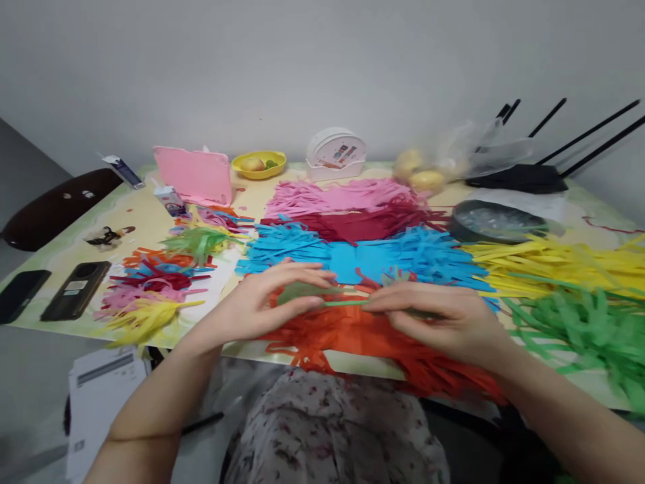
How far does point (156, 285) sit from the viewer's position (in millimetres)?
361

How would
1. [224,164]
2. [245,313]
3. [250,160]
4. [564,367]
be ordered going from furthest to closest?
[250,160], [224,164], [564,367], [245,313]

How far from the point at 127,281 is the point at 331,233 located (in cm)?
46.7

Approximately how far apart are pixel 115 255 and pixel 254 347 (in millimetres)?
456

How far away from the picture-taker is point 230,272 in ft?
1.427

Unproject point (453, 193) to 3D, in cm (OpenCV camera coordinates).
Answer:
(35.6, -18.3, 70.2)

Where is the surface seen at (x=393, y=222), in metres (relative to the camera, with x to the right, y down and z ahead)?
(0.158, -0.059, 0.550)

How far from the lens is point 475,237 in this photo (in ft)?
1.734

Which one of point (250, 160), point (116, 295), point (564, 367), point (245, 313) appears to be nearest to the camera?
point (245, 313)

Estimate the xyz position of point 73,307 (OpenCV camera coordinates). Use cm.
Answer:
(-48.8, 17.3, 32.5)

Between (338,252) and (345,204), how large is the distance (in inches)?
8.18

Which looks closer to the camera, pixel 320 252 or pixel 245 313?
pixel 245 313

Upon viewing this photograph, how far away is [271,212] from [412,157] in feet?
1.463

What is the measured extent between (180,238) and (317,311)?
37.1 cm

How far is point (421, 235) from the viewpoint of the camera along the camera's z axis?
1.613 feet

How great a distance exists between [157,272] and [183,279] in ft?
0.175

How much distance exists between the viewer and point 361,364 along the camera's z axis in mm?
344

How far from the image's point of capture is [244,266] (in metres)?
0.450

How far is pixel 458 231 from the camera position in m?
0.560

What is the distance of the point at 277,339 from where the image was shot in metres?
0.349

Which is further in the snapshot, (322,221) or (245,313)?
(322,221)

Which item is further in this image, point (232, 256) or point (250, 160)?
point (250, 160)

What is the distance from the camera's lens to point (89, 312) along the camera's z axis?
337 millimetres
